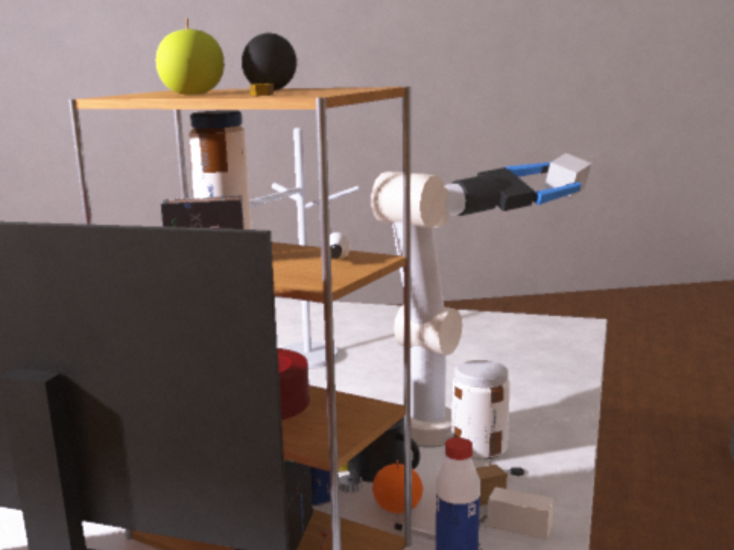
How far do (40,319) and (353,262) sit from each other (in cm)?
32.1

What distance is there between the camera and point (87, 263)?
751 millimetres

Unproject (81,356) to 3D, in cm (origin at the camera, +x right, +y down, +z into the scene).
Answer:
(-27.7, 7.9, 78.1)

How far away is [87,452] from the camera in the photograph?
31.92 inches

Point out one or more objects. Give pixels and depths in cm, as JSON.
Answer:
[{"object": "box", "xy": [520, 512], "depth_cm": 100.4}, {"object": "jar", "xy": [482, 406], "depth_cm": 116.7}, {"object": "ball", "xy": [269, 61], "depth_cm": 82.7}, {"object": "bottle", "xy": [458, 509], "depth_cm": 90.7}]

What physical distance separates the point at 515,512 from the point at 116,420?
1.645 ft

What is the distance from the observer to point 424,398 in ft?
4.037

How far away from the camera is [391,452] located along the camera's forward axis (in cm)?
112.6

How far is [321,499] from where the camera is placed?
3.503 ft

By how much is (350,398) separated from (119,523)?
0.963 feet

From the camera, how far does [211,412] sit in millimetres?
756

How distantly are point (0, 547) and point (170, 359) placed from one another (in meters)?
0.444

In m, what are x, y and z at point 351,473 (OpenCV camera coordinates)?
(-0.021, 0.279, 1.150)

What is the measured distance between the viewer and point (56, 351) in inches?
31.03

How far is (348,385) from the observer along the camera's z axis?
147.7 cm
